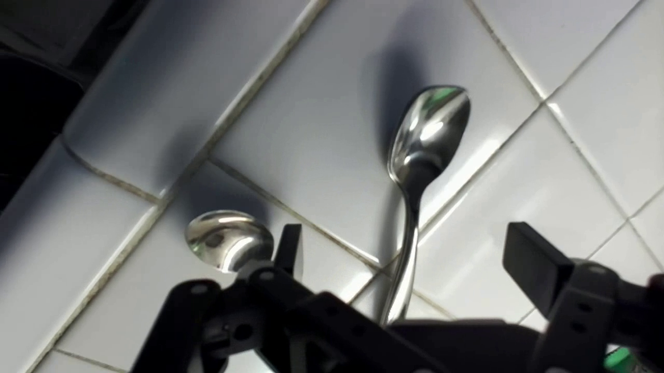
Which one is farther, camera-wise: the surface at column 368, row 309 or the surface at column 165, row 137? the surface at column 368, row 309
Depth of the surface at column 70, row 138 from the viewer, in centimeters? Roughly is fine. 13 cm
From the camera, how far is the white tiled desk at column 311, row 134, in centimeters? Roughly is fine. 15 cm
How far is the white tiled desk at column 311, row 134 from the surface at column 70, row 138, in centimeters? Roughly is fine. 9 cm
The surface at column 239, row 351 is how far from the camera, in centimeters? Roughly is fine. 11 cm
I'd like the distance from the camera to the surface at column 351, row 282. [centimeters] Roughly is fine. 19 cm
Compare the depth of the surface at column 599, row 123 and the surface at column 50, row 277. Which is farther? the surface at column 599, row 123
